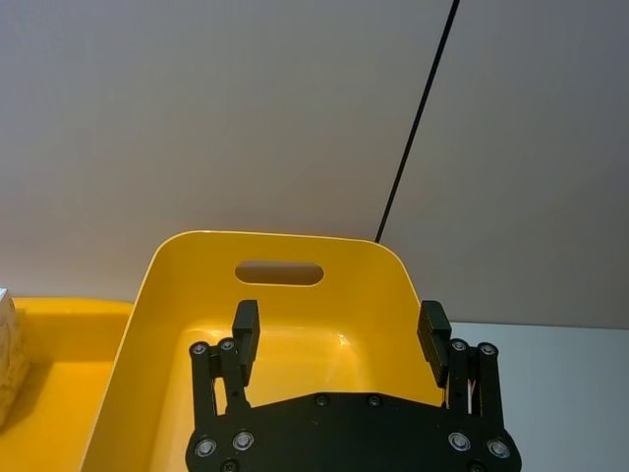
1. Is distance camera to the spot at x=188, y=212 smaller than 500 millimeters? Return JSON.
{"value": true}
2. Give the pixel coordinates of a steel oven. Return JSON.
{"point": null}
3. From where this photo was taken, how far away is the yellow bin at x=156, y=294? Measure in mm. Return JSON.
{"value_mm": 300}
